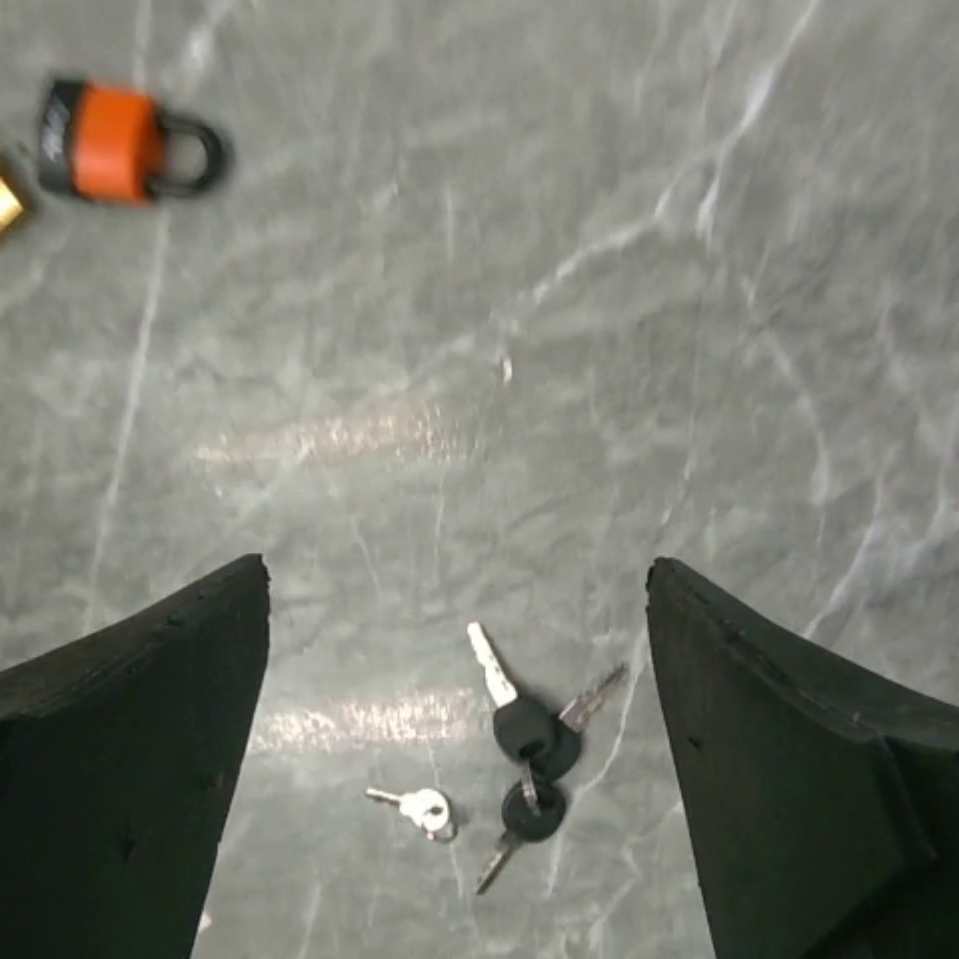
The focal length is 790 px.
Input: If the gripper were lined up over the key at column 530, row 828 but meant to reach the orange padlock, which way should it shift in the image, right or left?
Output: left
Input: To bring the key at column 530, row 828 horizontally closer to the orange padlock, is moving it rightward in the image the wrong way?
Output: yes
